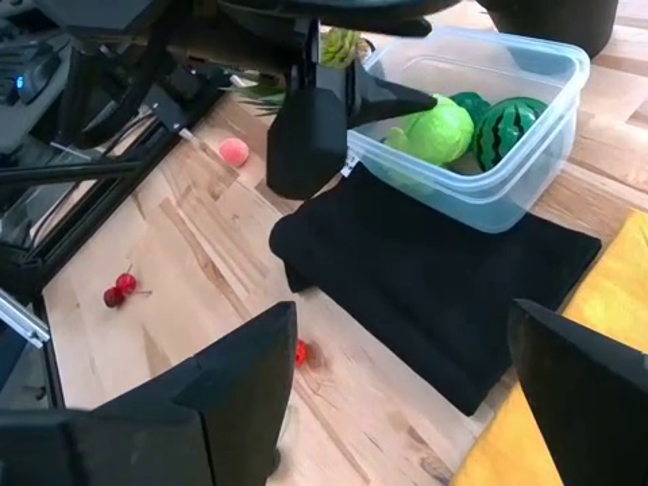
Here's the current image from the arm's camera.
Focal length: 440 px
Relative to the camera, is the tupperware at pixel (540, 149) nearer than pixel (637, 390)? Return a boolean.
false
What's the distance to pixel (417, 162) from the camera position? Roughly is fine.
approximately 277mm
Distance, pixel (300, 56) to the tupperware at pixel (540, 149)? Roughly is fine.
approximately 154mm
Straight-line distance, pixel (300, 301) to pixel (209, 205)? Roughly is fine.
approximately 214mm
